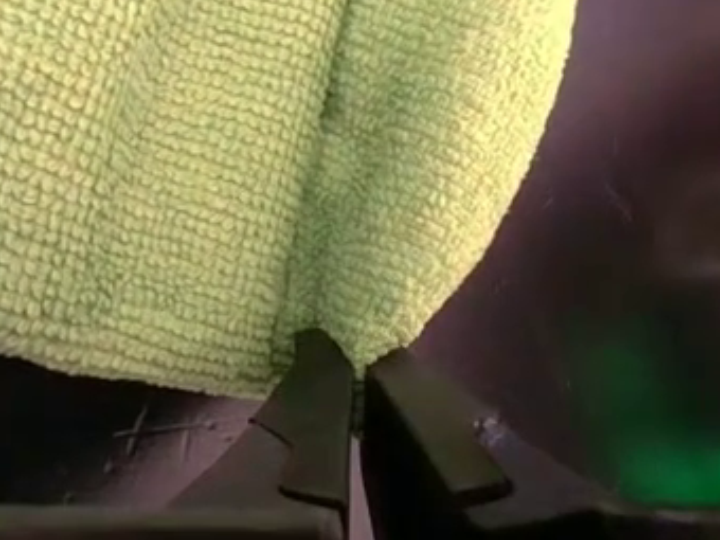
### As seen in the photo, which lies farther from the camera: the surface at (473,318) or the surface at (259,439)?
The surface at (473,318) is deeper.

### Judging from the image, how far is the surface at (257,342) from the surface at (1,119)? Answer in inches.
That's roughly 2.0 inches.

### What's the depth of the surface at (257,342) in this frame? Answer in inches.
Maybe 4.4 inches.

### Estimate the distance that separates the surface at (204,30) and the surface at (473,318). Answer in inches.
Roughly 4.0 inches in a straight line.

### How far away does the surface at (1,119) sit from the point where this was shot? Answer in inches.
Roughly 3.4 inches from the viewpoint.

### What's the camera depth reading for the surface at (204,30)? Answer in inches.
4.3 inches, roughly.

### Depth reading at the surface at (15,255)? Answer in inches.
Roughly 3.5 inches.

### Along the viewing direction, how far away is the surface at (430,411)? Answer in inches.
I'd say 3.1 inches.

